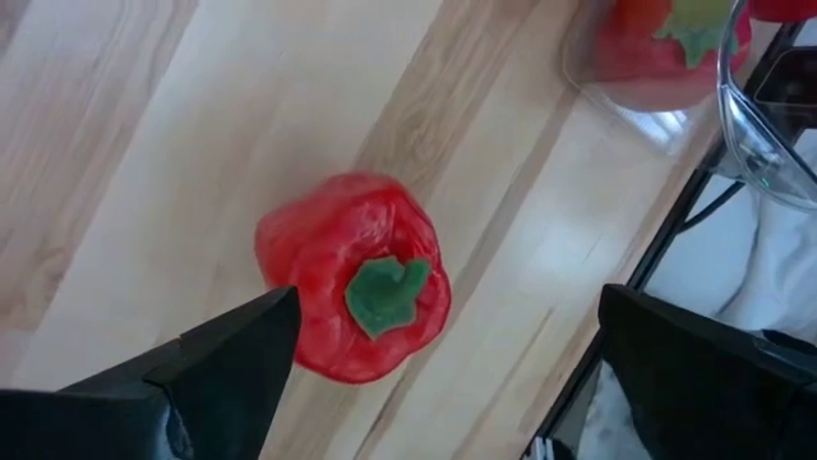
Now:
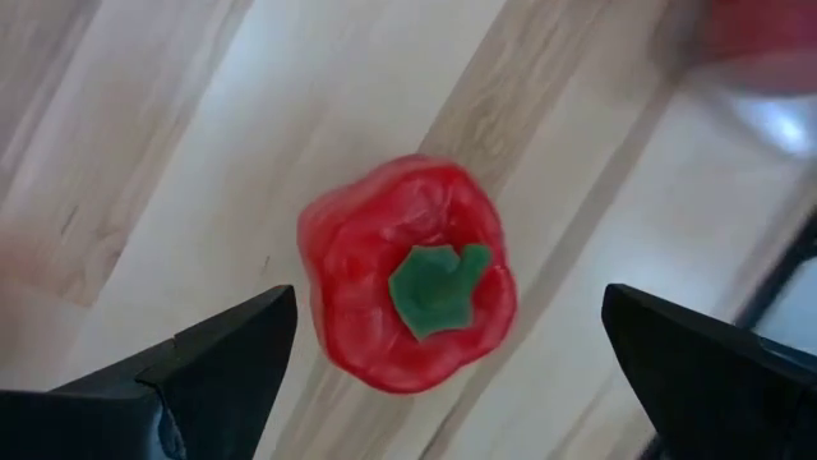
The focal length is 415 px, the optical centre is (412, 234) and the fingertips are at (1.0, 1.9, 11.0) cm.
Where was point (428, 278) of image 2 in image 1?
[378, 287]
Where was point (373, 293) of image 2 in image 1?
[332, 303]
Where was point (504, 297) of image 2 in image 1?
[441, 296]
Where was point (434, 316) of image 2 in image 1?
[384, 318]
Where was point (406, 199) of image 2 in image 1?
[357, 222]
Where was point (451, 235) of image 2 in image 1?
[395, 247]
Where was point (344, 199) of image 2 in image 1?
[300, 220]
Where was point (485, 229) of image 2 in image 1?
[423, 240]
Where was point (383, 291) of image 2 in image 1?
[340, 301]
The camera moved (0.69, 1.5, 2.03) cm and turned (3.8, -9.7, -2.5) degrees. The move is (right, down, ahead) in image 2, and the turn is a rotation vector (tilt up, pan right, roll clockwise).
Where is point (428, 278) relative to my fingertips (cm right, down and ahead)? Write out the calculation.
Match in image 1: (378, 287)
Lens distortion: small
Without the rotation = (378, 287) rotated by (-3.8, 9.7, 2.5) degrees = (446, 315)
Shift in y = 315 - 278 = 37 px
Pixels from centre = 315 - 234 = 81 px
Depth = (focal length * move down - pixels from centre * move ahead) / shift = (415 * 1.5 - 81 * 2.03) / 37 = (622.5 - 164.43) / 37 = 458.07 / 37 = 12.4 cm
Right of the camera = (x - centre x) * depth / focal length = (428 - 412) * 12.4 / 415 = 0.5 cm
Down from the camera = (y - centre y) * depth / focal length = (278 - 234) * 12.4 / 415 = 1.3 cm
From the fingertips = (right, down, depth) - fingertips = (0.5, 1.3, 12.4) - (1.0, 1.9, 11.0) = (-0.5, -0.6, 1.4) cm
Between the fingers? no
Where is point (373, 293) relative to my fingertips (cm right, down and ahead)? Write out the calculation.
Match in image 1: (332, 303)
Lens distortion: small
Without the rotation = (332, 303) rotated by (-3.8, 9.7, 2.5) degrees = (399, 328)
Shift in y = 328 - 293 = 35 px
Pixels from centre = 328 - 234 = 94 px
Depth = (focal length * move down - pixels from centre * move ahead) / shift = (415 * 1.5 - 94 * 2.03) / 35 = (622.5 - 190.82) / 35 = 431.68 / 35 = 12.3 cm
Right of the camera = (x - centre x) * depth / focal length = (373 - 412) * 12.3 / 415 = -1.2 cm
Down from the camera = (y - centre y) * depth / focal length = (293 - 234) * 12.3 / 415 = 1.7 cm
From the fingertips = (right, down, depth) - fingertips = (-1.2, 1.7, 12.3) - (1.0, 1.9, 11.0) = (-2.2, -0.2, 1.3) cm
Between the fingers? maybe
